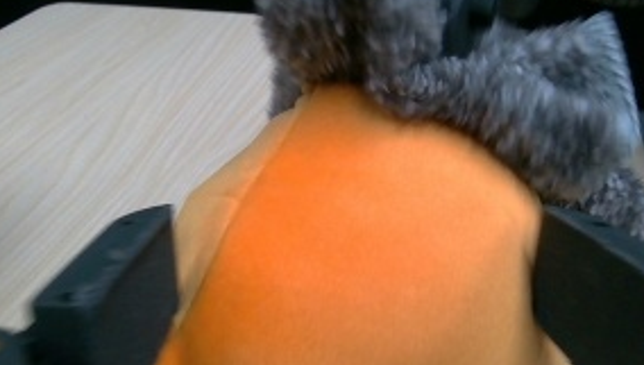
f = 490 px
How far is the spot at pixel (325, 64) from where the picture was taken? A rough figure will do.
Its depth is about 12 cm.
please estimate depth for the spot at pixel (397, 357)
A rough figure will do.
8 cm, roughly.
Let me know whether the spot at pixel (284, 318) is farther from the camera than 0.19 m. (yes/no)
No.
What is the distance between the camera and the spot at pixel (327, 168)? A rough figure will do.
11 cm or so.
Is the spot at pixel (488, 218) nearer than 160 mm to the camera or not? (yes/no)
Yes.
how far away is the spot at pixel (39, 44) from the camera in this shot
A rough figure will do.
49 cm from the camera.
